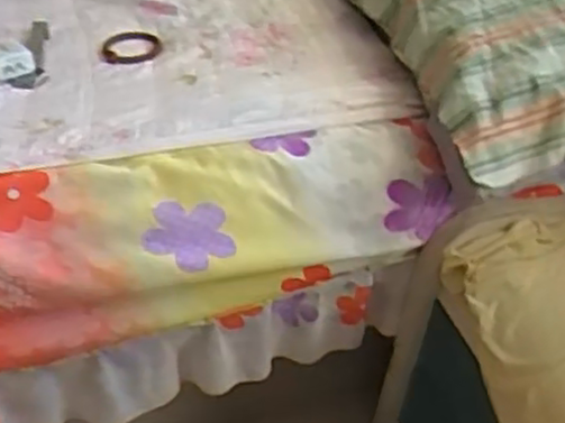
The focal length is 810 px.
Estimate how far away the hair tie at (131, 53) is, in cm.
107.8
